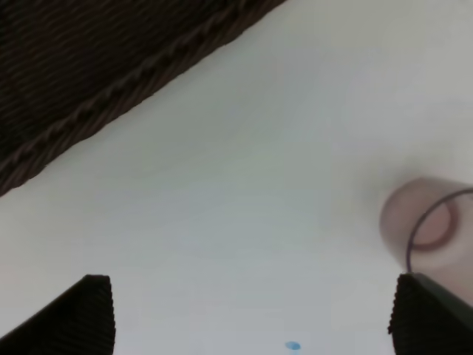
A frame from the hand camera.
- Distance from the jaw tips to the mauve cup located at x=425, y=233 along the approach axis?
[A] 0.171 m [B] 0.097 m [C] 0.301 m [D] 0.531 m
- [A]
- Distance from the end of the fingers to the basket located at x=89, y=74, please.
[A] 0.095 m [B] 0.249 m [C] 0.154 m [D] 0.059 m
- [B]
- In this picture, the mauve cup located at x=425, y=233 is left of the gripper or right?
[A] right [B] left
- [A]
